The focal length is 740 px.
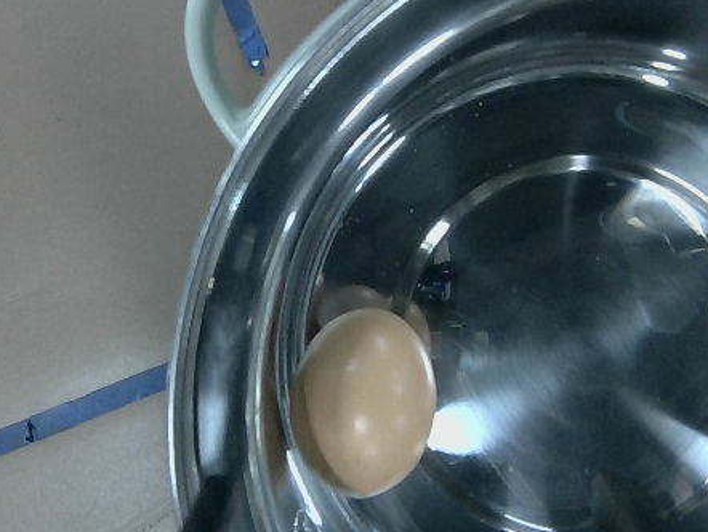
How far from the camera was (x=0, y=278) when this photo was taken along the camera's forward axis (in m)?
0.30

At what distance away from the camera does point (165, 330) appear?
0.30 m

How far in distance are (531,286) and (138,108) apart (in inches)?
6.55

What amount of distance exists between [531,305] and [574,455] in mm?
55

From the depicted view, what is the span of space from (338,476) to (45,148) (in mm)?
181

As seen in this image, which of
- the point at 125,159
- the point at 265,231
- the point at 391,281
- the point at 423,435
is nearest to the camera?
the point at 265,231

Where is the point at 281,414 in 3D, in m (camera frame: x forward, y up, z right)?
(0.198, -0.039, -0.019)

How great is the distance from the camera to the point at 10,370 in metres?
0.30

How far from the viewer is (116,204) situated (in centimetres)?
29.5

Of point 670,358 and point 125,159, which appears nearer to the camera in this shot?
point 670,358

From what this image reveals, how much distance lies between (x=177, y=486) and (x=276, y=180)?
7.0 cm

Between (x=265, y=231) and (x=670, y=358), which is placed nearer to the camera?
(x=265, y=231)

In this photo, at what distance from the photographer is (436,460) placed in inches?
10.29

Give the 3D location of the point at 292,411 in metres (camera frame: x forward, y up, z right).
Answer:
(0.206, -0.040, -0.017)

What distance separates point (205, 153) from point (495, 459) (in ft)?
0.52

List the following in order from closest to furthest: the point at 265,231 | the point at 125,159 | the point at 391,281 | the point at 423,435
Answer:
the point at 265,231, the point at 423,435, the point at 391,281, the point at 125,159

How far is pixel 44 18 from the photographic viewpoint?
0.29 meters

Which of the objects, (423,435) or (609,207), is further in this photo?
(609,207)

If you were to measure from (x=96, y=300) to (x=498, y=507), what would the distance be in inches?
6.77

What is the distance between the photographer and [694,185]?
0.25 metres

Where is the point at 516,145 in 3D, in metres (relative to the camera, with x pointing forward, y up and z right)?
(0.237, 0.039, 0.052)

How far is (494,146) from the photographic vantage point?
235mm

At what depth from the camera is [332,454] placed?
0.20 metres
